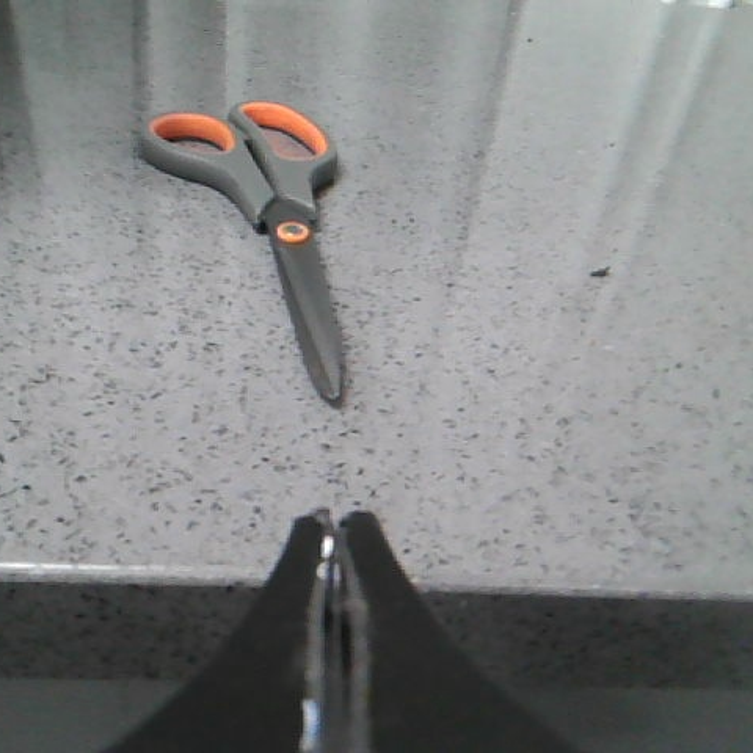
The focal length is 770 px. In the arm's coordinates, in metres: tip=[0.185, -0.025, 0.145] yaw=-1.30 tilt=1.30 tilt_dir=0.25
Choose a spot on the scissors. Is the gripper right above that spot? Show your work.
Scissors: at (269, 157)
Going straight down, the gripper lands at: (324, 708)
Offset right in the image ≈ -0.020 m
Offset up in the image ≈ 0.218 m
Image right, in the arm's axes = (cos(yaw), sin(yaw)) = (cos(-1.30), sin(-1.30)) = (0.267, -0.964)
Image up, in the arm's axes = (-sin(yaw), cos(yaw)) = (0.964, 0.267)
Move = offset right × image right + offset up × image up = -0.020 × (0.267, -0.964) + 0.218 × (0.964, 0.267) = (0.205, 0.077) m
Goal = tip + move = (0.185, -0.025) + (0.205, 0.077) = (0.390, 0.052) m
Length of the move = √(0.205² + 0.077²) = 0.219 m
Lined up (within 0.02 m)? 0.219 ≥ 0.02, so no
